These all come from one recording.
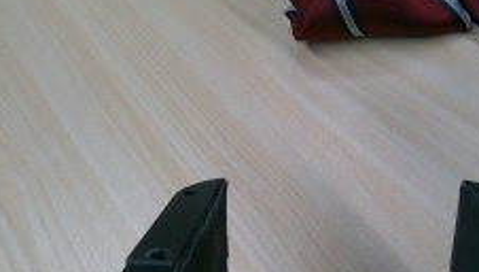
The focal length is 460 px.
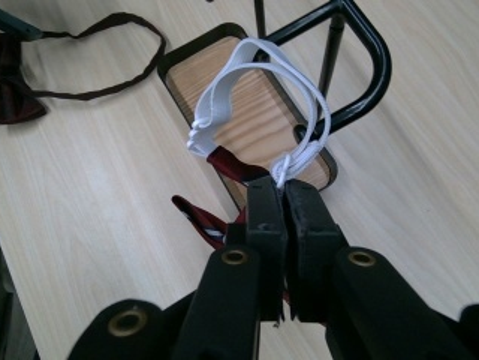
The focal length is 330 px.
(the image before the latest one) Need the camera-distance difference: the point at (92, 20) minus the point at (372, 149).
approx. 75 millimetres
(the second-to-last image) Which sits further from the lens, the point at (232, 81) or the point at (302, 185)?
the point at (232, 81)
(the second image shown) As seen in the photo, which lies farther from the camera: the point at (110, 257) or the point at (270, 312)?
the point at (110, 257)
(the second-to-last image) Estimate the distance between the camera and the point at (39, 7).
approx. 254 millimetres
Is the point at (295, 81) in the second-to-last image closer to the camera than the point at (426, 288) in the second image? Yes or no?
yes
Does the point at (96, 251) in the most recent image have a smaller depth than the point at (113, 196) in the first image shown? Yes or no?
no
